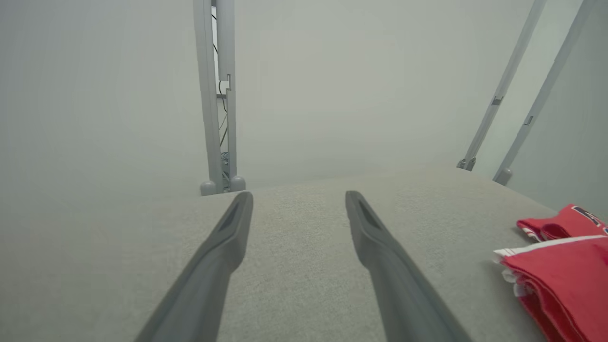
(1) So how far away from us is the spot at pixel column 140, row 320 in this picture?
A. 172 millimetres B. 313 millimetres
Solution: A
(2) Along the viewing direction, how far away is the spot at pixel column 486, row 166?
A. 1799 millimetres B. 990 millimetres C. 3269 millimetres D. 5939 millimetres
Solution: B
(3) From where this photo was taken, how far away is the spot at pixel column 216, row 151?
A. 1199 millimetres B. 586 millimetres
Solution: B
(4) Out of the spot at pixel column 171, row 39 and the spot at pixel column 292, row 133, which is closer in?
A. the spot at pixel column 171, row 39 B. the spot at pixel column 292, row 133
Solution: A
